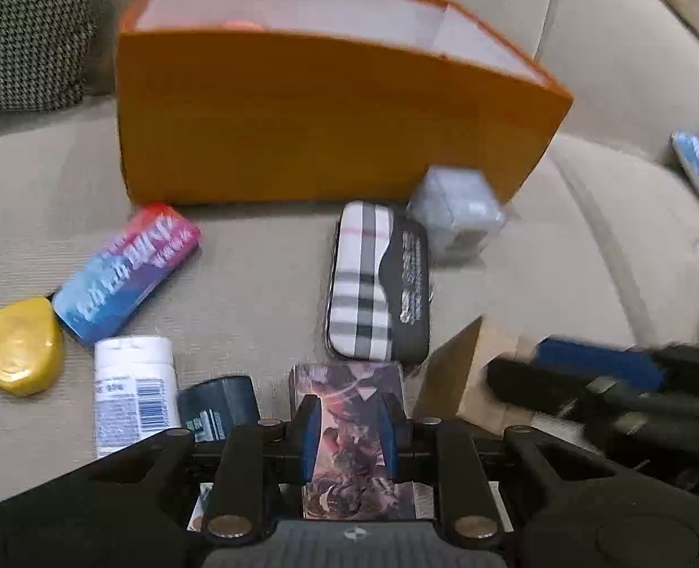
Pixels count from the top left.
which nearer the white bottle near (134, 390) vs pixel (342, 14) = The white bottle near (134, 390)
depth offset the plaid case near (371, 280) relative to the dark jar near (218, 407) = 7.3 cm
the open orange box near (308, 115) camera distance = 21.0 cm
range pixel (192, 415) to the plaid case near (371, 280) = 12.4 cm
pixel (261, 51) distance from viewpoint = 17.1 cm
pixel (311, 28) camera distance = 34.5 cm
distance camera to the yellow tape measure near (22, 348) = 16.9 cm
distance the red-blue packet near (126, 275) to the dark jar near (218, 407) = 9.6 cm
